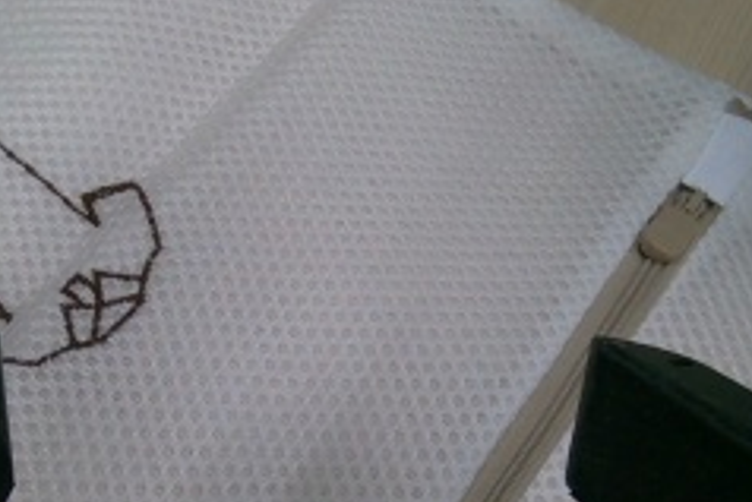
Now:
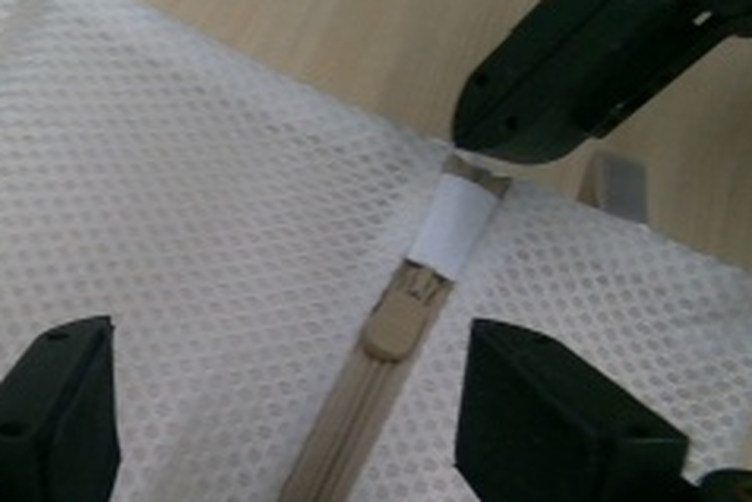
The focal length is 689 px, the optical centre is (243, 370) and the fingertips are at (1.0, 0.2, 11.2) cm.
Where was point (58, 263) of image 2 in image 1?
[380, 149]
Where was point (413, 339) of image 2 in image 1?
[683, 247]
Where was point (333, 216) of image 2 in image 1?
[620, 139]
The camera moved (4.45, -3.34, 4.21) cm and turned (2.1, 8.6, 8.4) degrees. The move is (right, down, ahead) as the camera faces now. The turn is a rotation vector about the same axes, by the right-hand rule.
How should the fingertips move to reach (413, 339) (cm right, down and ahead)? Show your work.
Same point in image 1: (683, 247)
Lens distortion: small
Corrected for the turn = (683, 247) rotated by (-2.1, -8.6, -8.4) degrees = (529, 231)
Disparity in x = 529 - 413 = 116 px
Pixels from centre = 529 - 243 = 286 px
Depth = (focal length * move right - pixels from centre * move ahead) / disparity = (689 * 4.45 - 286 * 4.21) / 116 = (3066.05 - 1204.06) / 116 = 1861.99 / 116 = 16.1 cm
Right of the camera = (x - centre x) * depth / focal length = (413 - 243) * 16.1 / 689 = 4.0 cm
Down from the camera = (y - centre y) * depth / focal length = (339 - 370) * 16.1 / 689 = -0.7 cm
Offset = (right, down, depth) - fingertips = (4.0, -0.7, 16.1) - (1.0, 0.2, 11.2) = (3.0, -0.9, 4.9) cm
Between the fingers? no
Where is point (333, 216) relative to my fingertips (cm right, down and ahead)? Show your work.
Same point in image 1: (620, 139)
Lens distortion: small
Corrected for the turn = (620, 139) rotated by (-2.1, -8.6, -8.4) degrees = (459, 139)
Disparity in x = 459 - 333 = 126 px
Pixels from centre = 459 - 243 = 216 px
Depth = (focal length * move right - pixels from centre * move ahead) / disparity = (689 * 4.45 - 216 * 4.21) / 126 = (3066.05 - 909.36) / 126 = 2156.69 / 126 = 17.1 cm
Right of the camera = (x - centre x) * depth / focal length = (333 - 243) * 17.1 / 689 = 2.2 cm
Down from the camera = (y - centre y) * depth / focal length = (216 - 370) * 17.1 / 689 = -3.8 cm
Offset = (right, down, depth) - fingertips = (2.2, -3.8, 17.1) - (1.0, 0.2, 11.2) = (1.2, -4.0, 5.9) cm
Between the fingers? no
